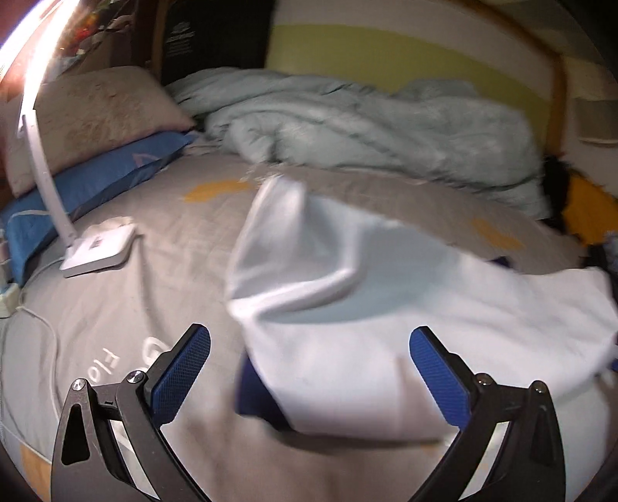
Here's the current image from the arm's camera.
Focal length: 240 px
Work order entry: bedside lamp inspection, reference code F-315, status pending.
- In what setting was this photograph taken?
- The photograph shows the top of a bed in an indoor room.
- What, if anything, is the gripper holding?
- The gripper is open and is not holding anything.
- Between the white garment at pixel [406, 309] and the grey bedsheet at pixel [162, 278], what's closest to the camera? Reply in plain English.
- The white garment is the nearer one.
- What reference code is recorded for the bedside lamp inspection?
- Reference code F-315
- depth check: point [455, 305] vs the pale quilt at pixel [367, 128], which is farther
Reply in plain English.
- It's the pale quilt at pixel [367, 128].
- Depth to point [234, 349], please. (in inches) Reply in plain English.
- Roughly 7 inches.
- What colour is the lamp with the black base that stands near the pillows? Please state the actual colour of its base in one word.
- White
